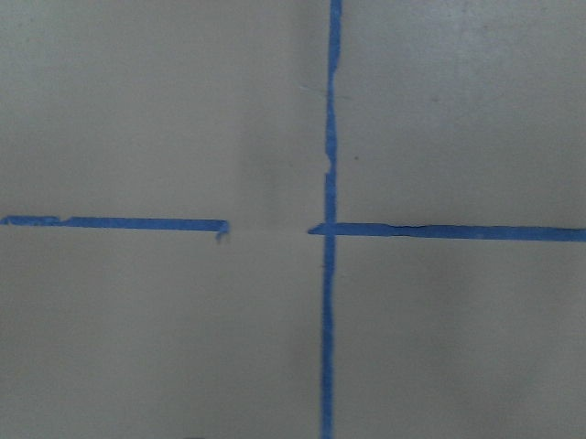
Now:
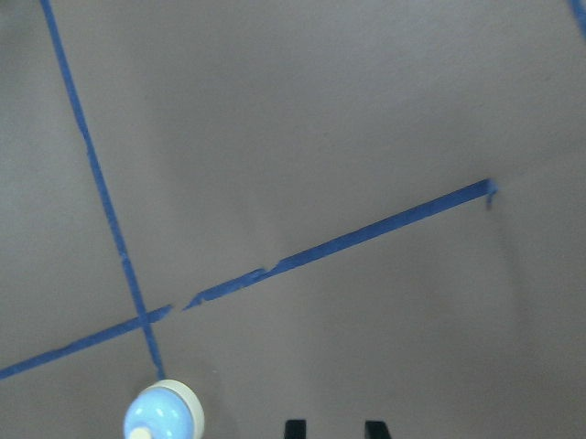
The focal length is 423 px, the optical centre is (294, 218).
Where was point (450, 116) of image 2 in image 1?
[222, 163]
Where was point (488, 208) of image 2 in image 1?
[216, 242]
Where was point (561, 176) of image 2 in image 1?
[270, 241]
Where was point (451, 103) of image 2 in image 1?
[226, 154]
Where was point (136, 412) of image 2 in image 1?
out of view
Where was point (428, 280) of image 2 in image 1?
[158, 276]
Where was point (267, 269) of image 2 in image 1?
[60, 219]
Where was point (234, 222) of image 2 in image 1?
[52, 173]
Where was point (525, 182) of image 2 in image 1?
[246, 234]
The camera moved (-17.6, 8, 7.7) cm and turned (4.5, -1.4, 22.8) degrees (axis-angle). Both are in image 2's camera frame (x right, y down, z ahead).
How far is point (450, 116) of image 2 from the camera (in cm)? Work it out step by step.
In image 1: (222, 163)
Lens distortion: small
Corrected for the turn = (222, 163) rotated by (-4.5, 1.4, -22.8) degrees = (224, 226)
Shift in x = 224 − 450 = -226 px
Pixels from centre = 224 − 294 = -70 px
Depth = (focal length × move right − pixels from centre × move ahead) / shift = (423 × (-17.6) − (-70) × 7.7) / (-226) = (-7444.8 − (-539)) / (-226) = -6905.8 / (-226) = 30.6 cm
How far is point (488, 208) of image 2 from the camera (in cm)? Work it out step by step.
In image 1: (216, 242)
Lens distortion: small
Corrected for the turn = (216, 242) rotated by (-4.5, 1.4, -22.8) degrees = (248, 301)
Shift in x = 248 − 488 = -240 px
Pixels from centre = 248 − 294 = -46 px
Depth = (focal length × move right − pixels from centre × move ahead) / shift = (423 × (-17.6) − (-46) × 7.7) / (-240) = (-7444.8 − (-354.2)) / (-240) = -7090.6 / (-240) = 29.5 cm
